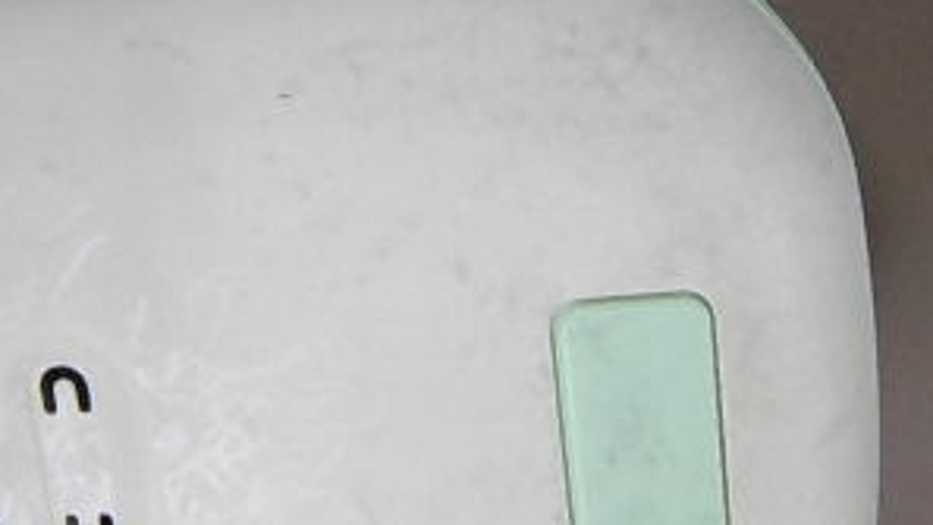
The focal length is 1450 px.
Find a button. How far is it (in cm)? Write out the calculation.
Position in the image: (639, 353)
Opposite edges: (563, 435), (719, 423)
Span in pixels = √((719 − 563)² + (435 − 423)²) = 156 px
Physical span ≈ 2.5 cm
Depth = focal length × physical span / span in pixels = 1450 × 2.5 / 156 = 23.2 cm
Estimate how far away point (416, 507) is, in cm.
23.8
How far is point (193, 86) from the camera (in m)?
0.226
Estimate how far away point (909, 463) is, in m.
0.427
